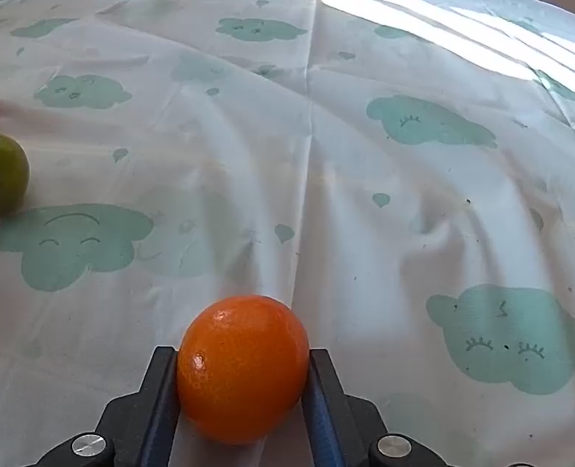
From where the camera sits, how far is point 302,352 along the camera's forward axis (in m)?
0.11

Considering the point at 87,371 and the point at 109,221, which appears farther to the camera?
the point at 109,221

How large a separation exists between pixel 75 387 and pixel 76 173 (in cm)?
10.5

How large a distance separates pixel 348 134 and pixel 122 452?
177 mm

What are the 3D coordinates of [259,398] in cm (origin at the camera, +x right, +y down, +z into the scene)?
(-0.6, 3.8, 10.0)

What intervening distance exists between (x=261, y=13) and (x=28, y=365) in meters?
0.30

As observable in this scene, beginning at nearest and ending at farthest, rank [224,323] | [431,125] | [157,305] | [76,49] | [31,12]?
[224,323], [157,305], [431,125], [76,49], [31,12]

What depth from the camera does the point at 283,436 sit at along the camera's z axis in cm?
11.7

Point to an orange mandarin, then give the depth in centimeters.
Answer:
(242, 369), 10.0 centimeters

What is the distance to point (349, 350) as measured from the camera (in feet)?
0.45

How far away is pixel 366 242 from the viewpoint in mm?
167

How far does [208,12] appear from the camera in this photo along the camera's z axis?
0.32 metres

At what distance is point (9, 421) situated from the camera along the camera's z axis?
0.361 ft

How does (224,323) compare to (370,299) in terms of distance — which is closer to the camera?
(224,323)

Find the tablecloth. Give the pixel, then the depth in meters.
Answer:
(382, 159), 0.202 meters

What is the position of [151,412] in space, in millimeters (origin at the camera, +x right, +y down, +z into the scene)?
(-28, 38, 87)

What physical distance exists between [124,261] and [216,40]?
7.64 inches

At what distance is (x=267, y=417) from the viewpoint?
0.10 m

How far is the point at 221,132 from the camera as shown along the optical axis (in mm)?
210
